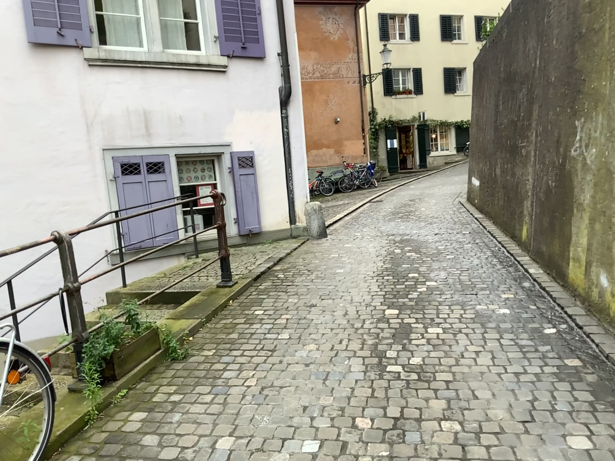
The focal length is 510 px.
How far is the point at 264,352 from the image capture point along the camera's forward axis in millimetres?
3428

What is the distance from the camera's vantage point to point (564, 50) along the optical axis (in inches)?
179

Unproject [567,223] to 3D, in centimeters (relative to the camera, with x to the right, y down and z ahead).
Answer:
(223, -6, 427)

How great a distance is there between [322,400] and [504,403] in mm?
937

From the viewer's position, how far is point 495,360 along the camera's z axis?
306cm

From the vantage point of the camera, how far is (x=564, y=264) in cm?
428

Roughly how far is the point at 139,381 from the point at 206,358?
468 millimetres

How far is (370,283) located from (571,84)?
8.09 ft

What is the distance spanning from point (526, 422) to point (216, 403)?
1.59m

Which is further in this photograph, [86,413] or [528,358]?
[528,358]

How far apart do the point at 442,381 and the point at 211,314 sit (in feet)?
6.87

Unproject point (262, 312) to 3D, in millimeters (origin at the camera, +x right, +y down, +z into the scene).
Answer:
(-339, 684, 4250)

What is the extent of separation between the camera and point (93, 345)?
9.68ft

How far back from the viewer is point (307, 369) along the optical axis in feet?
10.3

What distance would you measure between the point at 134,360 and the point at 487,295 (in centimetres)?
281

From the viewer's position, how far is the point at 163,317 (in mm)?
3881

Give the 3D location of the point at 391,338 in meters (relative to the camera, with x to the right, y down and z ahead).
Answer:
(0.62, 0.74, 3.49)

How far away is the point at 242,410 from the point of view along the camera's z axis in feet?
8.89

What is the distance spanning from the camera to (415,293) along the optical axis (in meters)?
4.42
